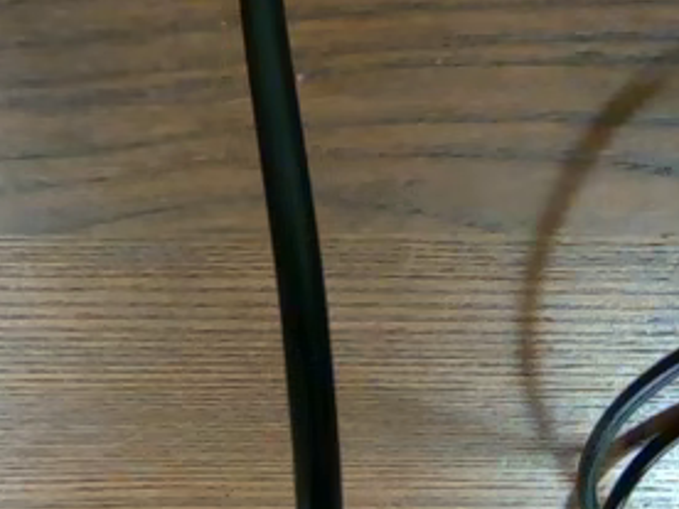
distance from the spot at (190,247) to the spot at (436,421) (m)? Answer: 0.058 metres
distance from the spot at (596,448) to the spot at (517,475) (m)? Answer: 0.017 metres
distance from the spot at (439,212) to the spot at (148,328) (m)? Answer: 0.055 metres
Tell me the distance from the viewpoint to the spot at (596,448). Report lengths in m. Answer: 0.154 metres
Find the depth of the spot at (180,315). Report lengths in m. Answer: 0.142 metres
Which of these two is further from the camera: the spot at (517,475), the spot at (439,212)? Answer: the spot at (517,475)
Depth of the spot at (436,421) from the viewer (m)? Answer: 0.153 metres
